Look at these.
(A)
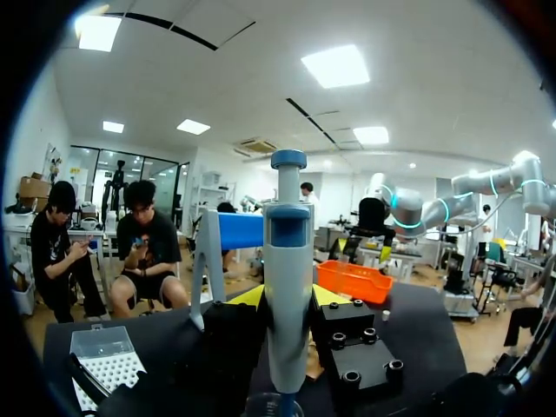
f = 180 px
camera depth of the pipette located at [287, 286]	0.08 m
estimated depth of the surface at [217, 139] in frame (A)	3.91 m
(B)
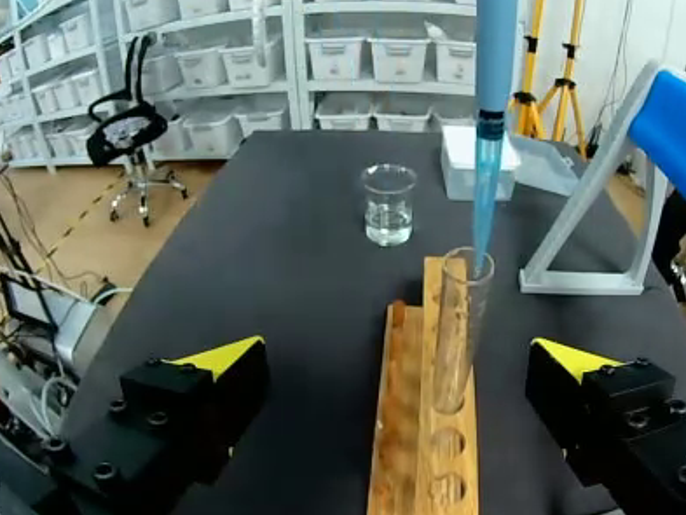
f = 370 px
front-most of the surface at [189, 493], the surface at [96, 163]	the surface at [189, 493]
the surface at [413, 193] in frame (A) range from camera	0.49 m
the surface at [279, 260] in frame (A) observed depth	0.09 m
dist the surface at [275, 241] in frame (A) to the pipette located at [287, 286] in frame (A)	0.02 m
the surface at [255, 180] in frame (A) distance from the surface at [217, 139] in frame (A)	2.31 m
